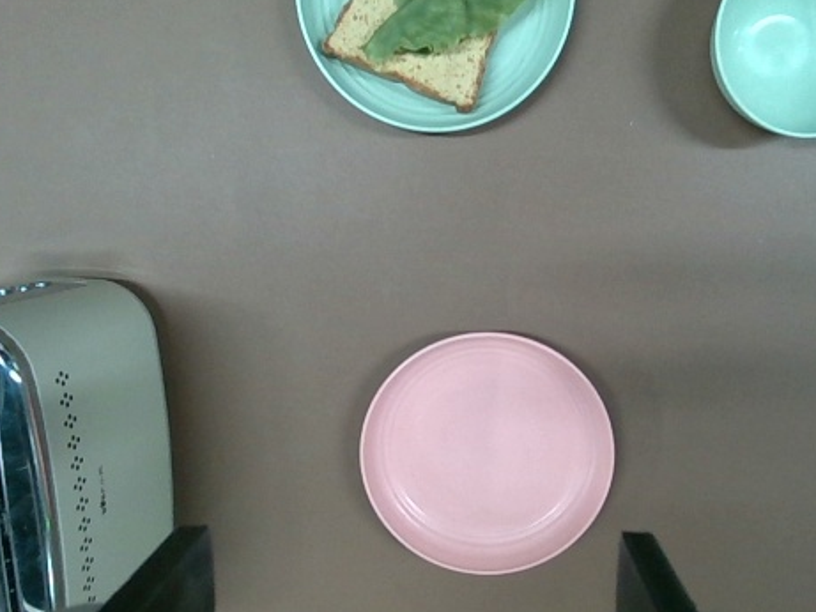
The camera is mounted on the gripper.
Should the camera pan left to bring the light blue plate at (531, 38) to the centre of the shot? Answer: no
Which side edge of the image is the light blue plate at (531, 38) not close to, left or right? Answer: left
